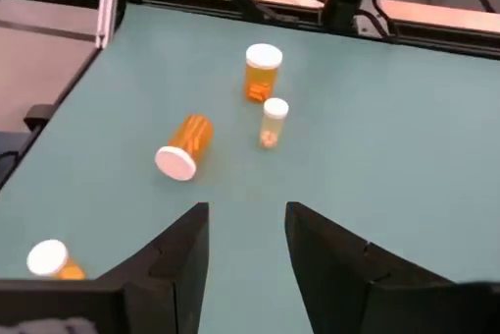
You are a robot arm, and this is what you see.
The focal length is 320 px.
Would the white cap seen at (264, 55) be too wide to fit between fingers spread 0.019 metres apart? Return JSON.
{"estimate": true}
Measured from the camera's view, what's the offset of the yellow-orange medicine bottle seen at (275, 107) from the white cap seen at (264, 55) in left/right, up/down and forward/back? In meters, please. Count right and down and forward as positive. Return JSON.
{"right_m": 0.004, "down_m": 0.073, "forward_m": -0.048}
